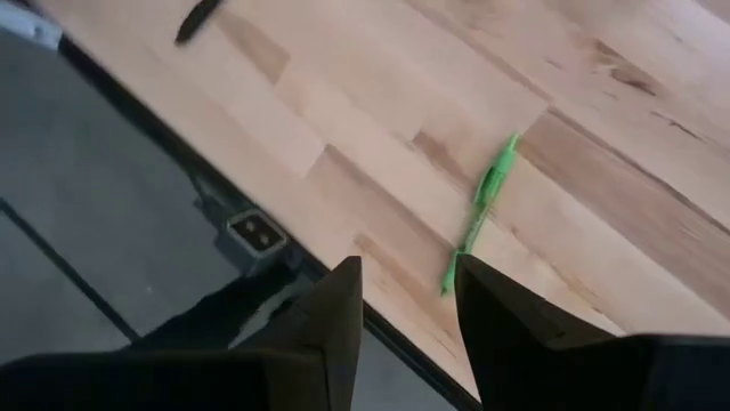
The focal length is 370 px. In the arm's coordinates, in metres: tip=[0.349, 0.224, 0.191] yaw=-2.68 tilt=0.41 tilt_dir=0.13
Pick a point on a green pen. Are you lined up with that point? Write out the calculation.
Green pen: at (491, 184)
Spot straight below the gripper: (483, 178)
Error right in the image ≈ 0.005 m
Error up in the image ≈ -0.004 m
Image right, in the arm's axes = (cos(yaw), sin(yaw)) = (cos(-2.68), sin(-2.68)) = (-0.895, -0.445)
Image up, in the arm's axes = (-sin(yaw), cos(yaw)) = (0.445, -0.895)
Move = error right × image right + error up × image up = 0.005 × (-0.895, -0.445) + (-0.004) × (0.445, -0.895) = (-0.006, 0.001) m
Goal = tip + move = (0.349, 0.224) + (-0.006, 0.001) = (0.343, 0.225) m
Distance to move = √((-0.006)² + 0.001²) = 0.006 m
Lined up (within 0.02 m)? 0.006 < 0.02, so yes
